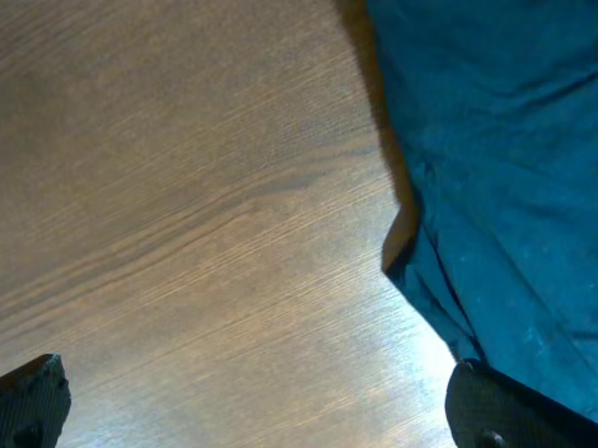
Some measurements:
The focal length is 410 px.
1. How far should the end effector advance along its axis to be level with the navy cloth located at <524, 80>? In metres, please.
Approximately 0.209m.
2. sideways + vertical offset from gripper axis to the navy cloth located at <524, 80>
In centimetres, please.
You'd move 17.1cm to the right and 4.8cm up.
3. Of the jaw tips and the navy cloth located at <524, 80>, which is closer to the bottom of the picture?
The jaw tips are nearer the bottom of the picture than the navy cloth located at <524, 80>.
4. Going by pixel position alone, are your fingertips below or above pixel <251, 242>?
In the camera image, the fingertips are below pixel <251, 242>.
